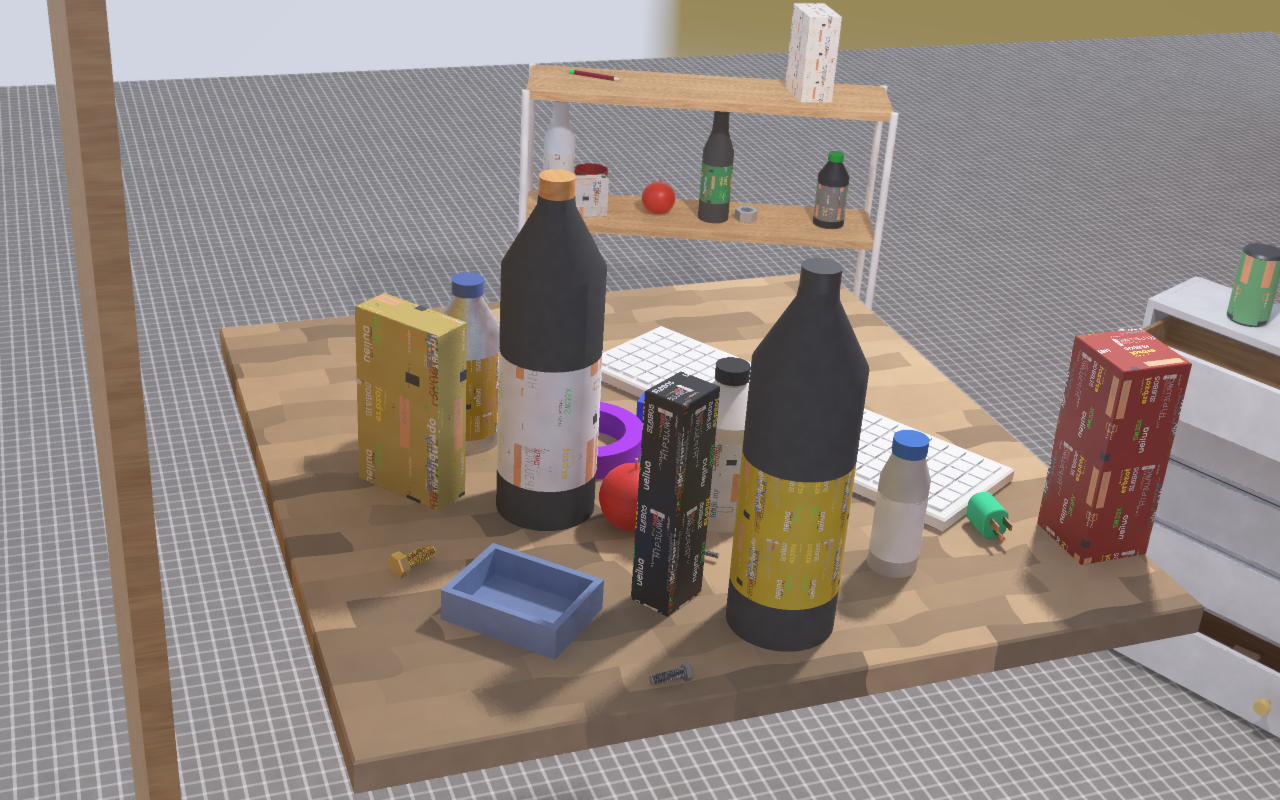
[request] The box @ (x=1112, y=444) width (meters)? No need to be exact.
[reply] Approx. 0.1 meters.
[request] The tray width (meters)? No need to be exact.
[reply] Approx. 0.1 meters.
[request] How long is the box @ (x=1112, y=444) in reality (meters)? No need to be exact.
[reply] Approx. 0.2 meters.
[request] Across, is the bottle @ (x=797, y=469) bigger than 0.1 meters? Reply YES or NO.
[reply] NO.
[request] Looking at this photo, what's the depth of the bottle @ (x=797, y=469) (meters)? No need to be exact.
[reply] Approx. 1.2 meters.
